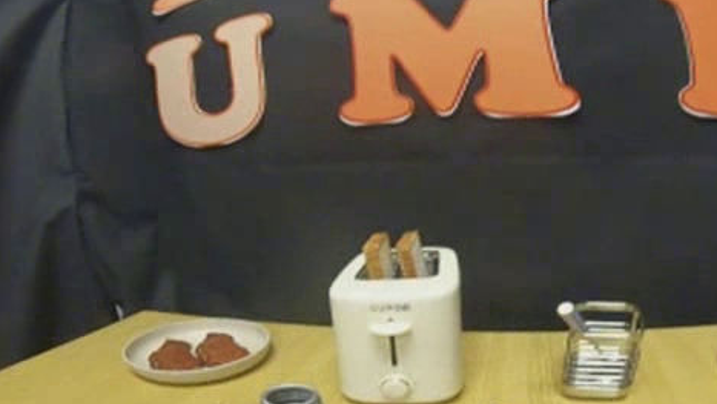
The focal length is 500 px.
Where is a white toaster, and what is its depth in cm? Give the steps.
Position in the image: (395, 315)
Endpoints: (333, 328), (459, 324)
Size in pixels = sqrt((459 - 333)^2 + (328 - 324)^2) = 126 px
True size ≈ 13.2 cm
Distance from the camera = focal length * true size / size in pixels = 500 * 13.2 / 126 = 52.4 cm
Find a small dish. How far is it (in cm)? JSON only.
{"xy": [183, 331], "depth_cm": 81.5}
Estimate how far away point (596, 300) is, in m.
0.76
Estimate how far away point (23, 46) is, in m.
0.88
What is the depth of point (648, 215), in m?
0.69
